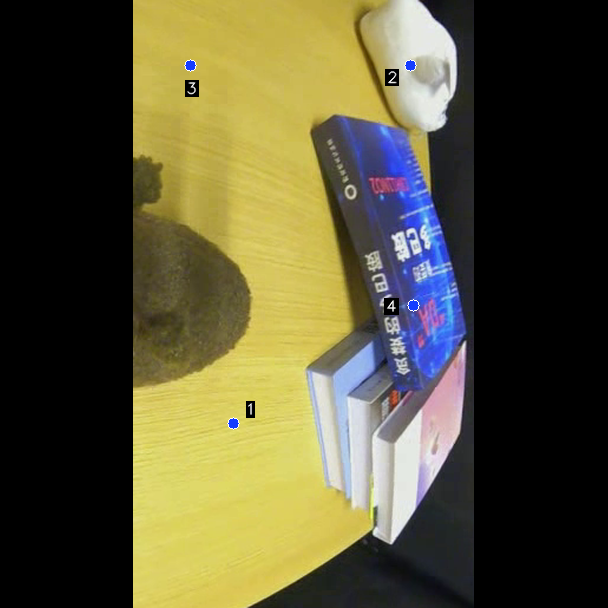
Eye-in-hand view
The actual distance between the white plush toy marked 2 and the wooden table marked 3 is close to 311 millimeters.
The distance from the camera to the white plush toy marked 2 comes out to 392 millimeters.
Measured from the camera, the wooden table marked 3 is 244 millimeters away.
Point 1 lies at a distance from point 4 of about 213 millimeters.
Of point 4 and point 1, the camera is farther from point 4.
